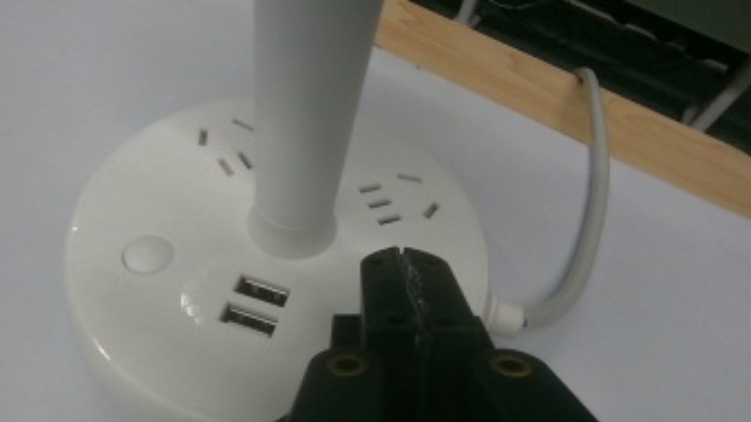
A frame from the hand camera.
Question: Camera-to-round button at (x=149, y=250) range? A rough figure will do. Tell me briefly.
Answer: Approximately 12 centimeters.

